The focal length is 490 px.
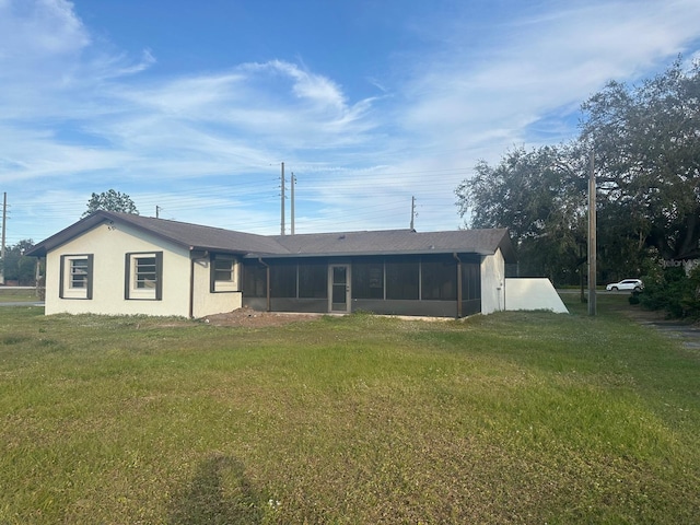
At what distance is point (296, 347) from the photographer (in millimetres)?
9109

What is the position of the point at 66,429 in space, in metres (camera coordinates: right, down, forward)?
(-2.63, 1.55, 4.54)

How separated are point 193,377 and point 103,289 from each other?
1297 centimetres

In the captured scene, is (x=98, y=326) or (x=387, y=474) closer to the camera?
(x=387, y=474)

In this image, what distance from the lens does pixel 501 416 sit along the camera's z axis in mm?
4883

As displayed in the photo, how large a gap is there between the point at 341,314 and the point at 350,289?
36.3 inches

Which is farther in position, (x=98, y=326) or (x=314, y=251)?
(x=314, y=251)

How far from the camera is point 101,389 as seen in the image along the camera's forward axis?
5855 mm

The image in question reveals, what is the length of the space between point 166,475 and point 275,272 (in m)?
14.6

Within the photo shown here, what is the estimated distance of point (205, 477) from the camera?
3.59m

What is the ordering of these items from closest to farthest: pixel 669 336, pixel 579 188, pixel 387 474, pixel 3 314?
pixel 387 474 < pixel 669 336 < pixel 3 314 < pixel 579 188

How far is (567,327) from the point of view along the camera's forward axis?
13805mm

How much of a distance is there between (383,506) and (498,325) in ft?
39.2

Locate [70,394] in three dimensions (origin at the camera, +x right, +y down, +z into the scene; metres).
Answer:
(-3.22, 1.52, 5.66)

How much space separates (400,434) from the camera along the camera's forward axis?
444cm

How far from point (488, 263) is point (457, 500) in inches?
638

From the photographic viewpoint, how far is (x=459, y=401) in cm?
537

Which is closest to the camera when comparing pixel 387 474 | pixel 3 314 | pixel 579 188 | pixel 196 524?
pixel 196 524

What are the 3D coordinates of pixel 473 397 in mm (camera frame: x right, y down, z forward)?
(1382, 1518, 5508)

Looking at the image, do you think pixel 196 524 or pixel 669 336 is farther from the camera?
pixel 669 336

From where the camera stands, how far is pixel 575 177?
83.5 feet

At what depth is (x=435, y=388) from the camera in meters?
5.92

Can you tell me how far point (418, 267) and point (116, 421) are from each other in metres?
12.2
